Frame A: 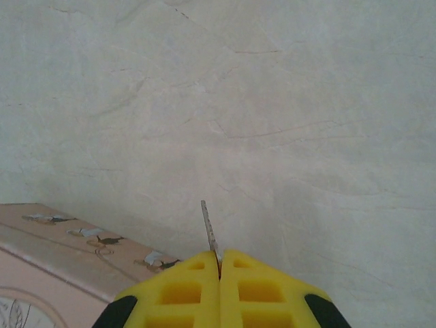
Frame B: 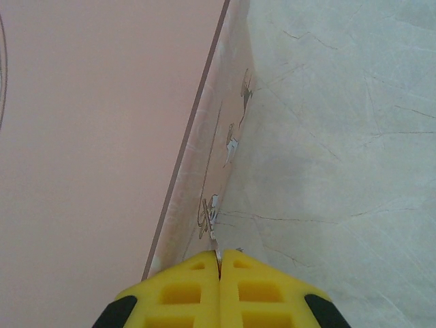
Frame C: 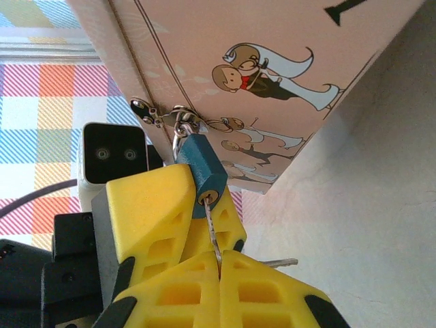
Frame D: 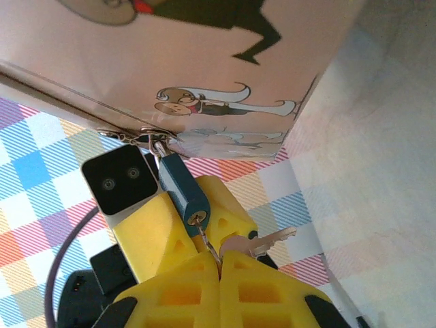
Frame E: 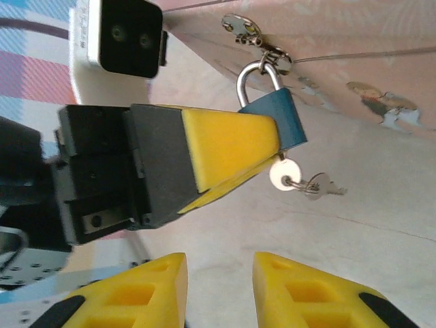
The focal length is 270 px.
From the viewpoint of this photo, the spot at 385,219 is 18 cm away.
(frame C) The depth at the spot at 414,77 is 14 cm.
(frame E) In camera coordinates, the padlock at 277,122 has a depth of 11 cm.
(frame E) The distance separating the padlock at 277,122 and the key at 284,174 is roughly 2 cm.
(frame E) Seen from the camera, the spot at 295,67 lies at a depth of 12 cm.
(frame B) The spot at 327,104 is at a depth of 15 cm.
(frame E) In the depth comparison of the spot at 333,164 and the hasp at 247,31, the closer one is the hasp at 247,31.
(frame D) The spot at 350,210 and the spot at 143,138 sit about 27 cm from each other.
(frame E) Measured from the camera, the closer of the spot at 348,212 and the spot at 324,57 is the spot at 324,57.
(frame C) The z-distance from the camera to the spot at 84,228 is 14 cm.
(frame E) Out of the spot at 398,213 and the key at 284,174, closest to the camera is the key at 284,174.
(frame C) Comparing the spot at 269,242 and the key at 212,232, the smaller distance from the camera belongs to the key at 212,232.
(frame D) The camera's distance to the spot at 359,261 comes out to 35 cm.
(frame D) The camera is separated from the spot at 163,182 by 11 cm.
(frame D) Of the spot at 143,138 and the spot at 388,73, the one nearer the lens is the spot at 143,138.
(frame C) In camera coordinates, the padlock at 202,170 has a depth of 10 cm.
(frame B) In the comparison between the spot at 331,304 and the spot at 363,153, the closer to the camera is the spot at 331,304.
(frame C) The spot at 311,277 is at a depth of 27 cm.
